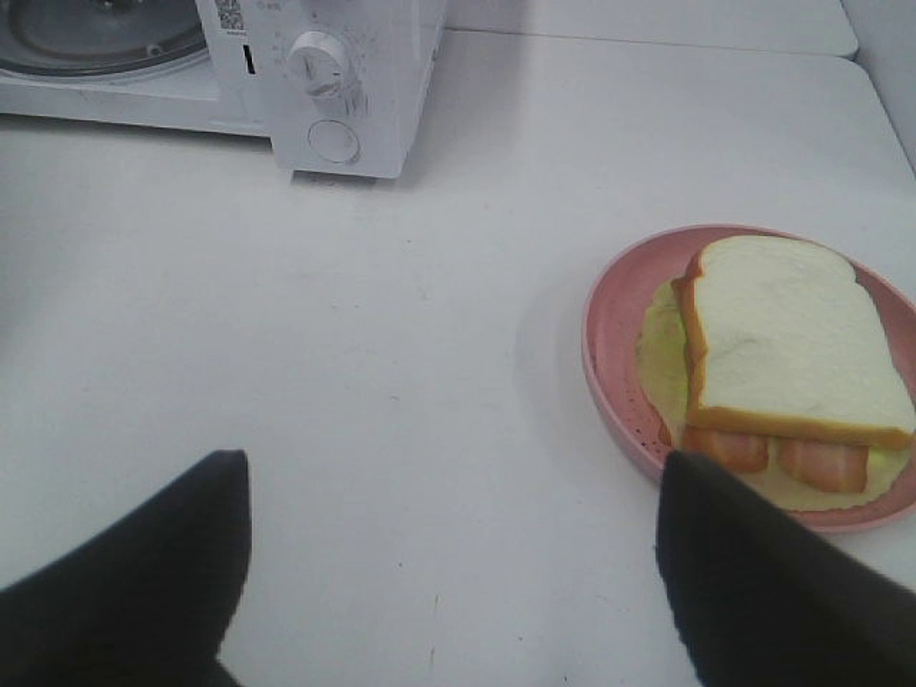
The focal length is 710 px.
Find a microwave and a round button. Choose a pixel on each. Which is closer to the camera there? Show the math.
Microwave: pixel (325, 78), depth ~ 44.5 cm
Round button: pixel (332, 139), depth ~ 50.1 cm
Depths: 44.5 < 50.1
Closer: microwave
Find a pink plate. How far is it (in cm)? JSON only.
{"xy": [621, 294], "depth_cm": 45.3}
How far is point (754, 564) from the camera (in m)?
0.089
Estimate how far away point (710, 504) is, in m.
0.101
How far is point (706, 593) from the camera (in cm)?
10.3
